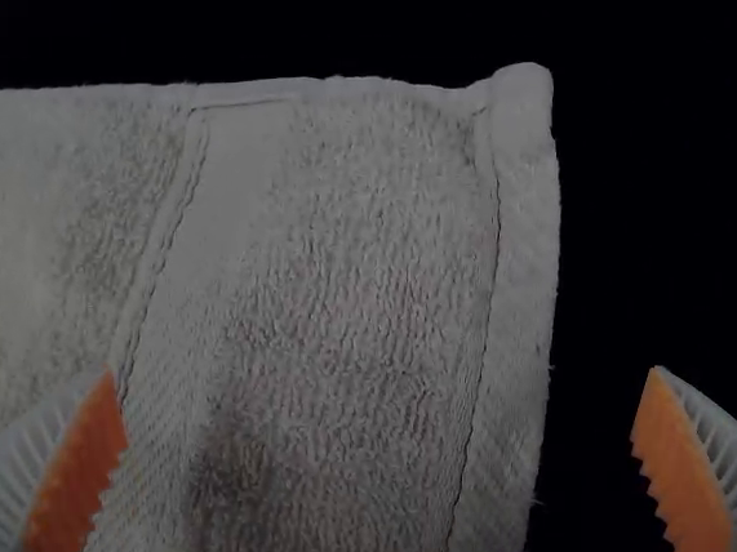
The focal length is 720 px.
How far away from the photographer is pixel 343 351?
0.137m

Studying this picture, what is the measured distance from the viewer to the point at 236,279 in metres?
0.148

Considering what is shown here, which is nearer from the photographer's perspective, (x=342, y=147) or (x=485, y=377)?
(x=485, y=377)

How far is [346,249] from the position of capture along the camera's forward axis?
0.146 metres

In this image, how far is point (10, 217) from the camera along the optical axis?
0.165 metres

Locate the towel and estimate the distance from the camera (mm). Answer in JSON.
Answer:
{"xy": [346, 266], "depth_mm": 145}

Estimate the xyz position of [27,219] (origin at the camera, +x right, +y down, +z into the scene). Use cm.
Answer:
(-8.8, -1.4, 16.4)

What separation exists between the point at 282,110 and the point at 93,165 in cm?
5.0

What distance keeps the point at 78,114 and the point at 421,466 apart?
5.12 inches

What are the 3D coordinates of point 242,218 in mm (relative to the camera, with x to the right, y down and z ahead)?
(-28, -13, 154)

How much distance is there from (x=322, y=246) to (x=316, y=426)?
0.124ft

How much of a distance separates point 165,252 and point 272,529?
0.216 feet

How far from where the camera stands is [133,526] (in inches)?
5.02

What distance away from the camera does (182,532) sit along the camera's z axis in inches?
4.97

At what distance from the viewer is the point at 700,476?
0.309 feet

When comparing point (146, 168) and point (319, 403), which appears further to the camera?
point (146, 168)

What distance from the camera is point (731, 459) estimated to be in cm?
9.4
